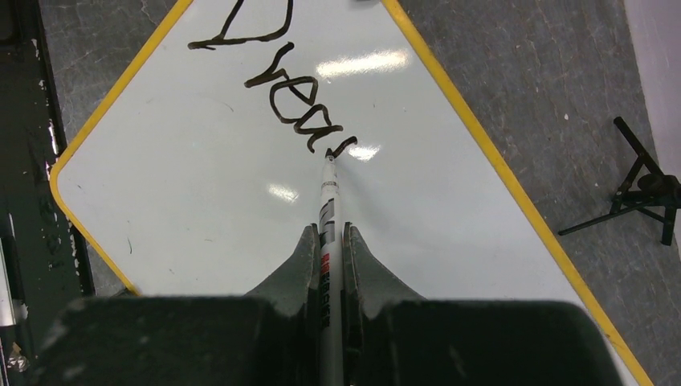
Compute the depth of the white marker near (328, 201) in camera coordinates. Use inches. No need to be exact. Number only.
6
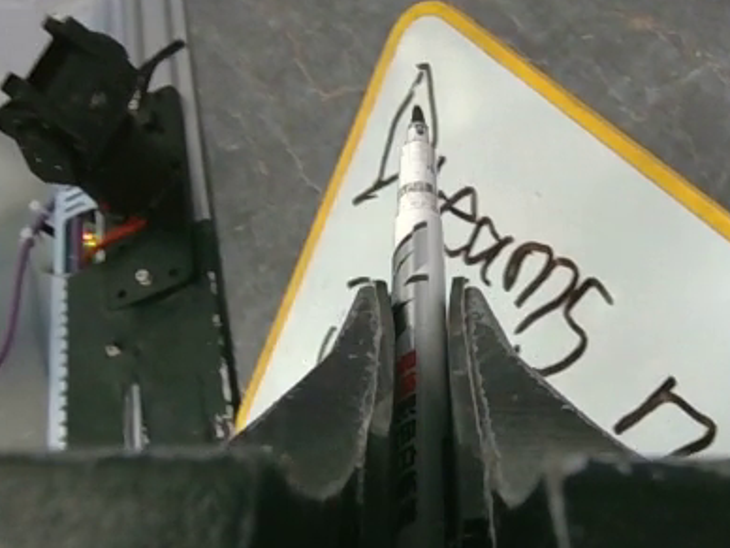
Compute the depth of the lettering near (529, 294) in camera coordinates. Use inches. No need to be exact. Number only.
12
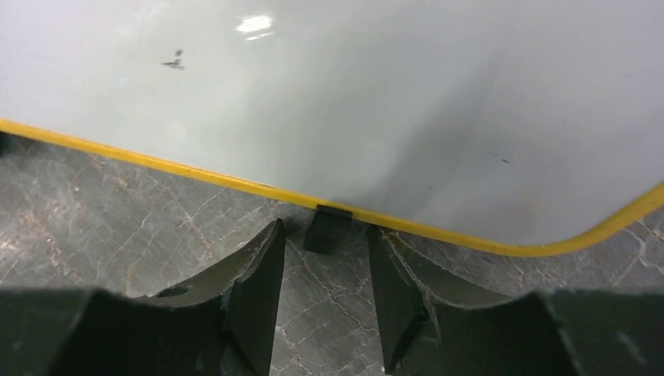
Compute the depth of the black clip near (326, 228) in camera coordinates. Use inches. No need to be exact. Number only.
6
